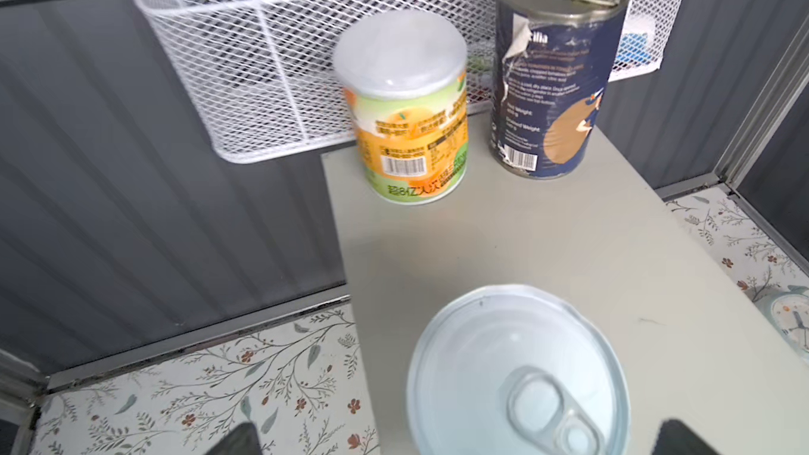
The image puts the taller navy can seen at 556,66 at a depth of 221 mm.
The breadth of the yellow-orange can seen at 404,105 is about 68 mm.
Of the two, the pale blue can seen at 517,409 and the yellow-orange can seen at 404,105, the one nearest the camera is the pale blue can.
